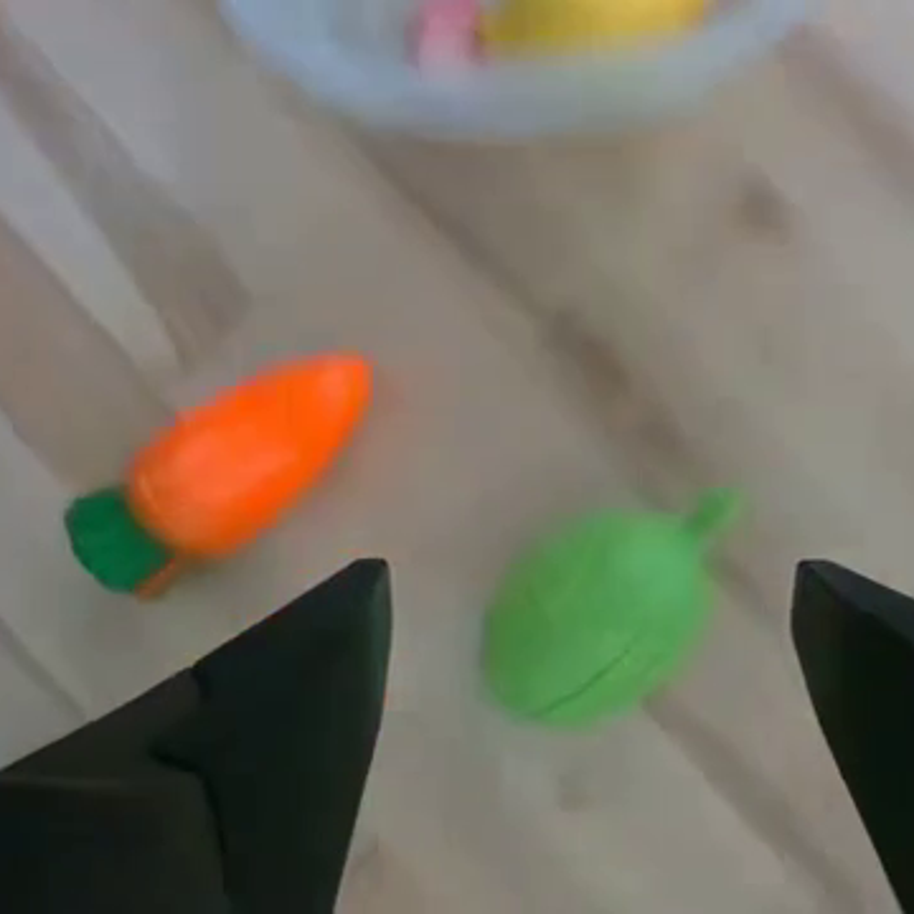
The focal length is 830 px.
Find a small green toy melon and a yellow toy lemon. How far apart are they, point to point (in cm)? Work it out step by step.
Small green toy melon: at (600, 610), depth ≈ 20.5 cm
Yellow toy lemon: at (567, 36), depth ≈ 20.2 cm
Offset across the image ≈ 14.2 cm
Depth offset = 20.5 − 20.2 = 0.3 cm
Straight-line distance = √(offset across the image² + depth offset²) = √(14.2² + 0.3²) = 14.2 cm
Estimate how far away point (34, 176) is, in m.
0.259
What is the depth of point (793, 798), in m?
0.241
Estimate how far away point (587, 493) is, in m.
0.245
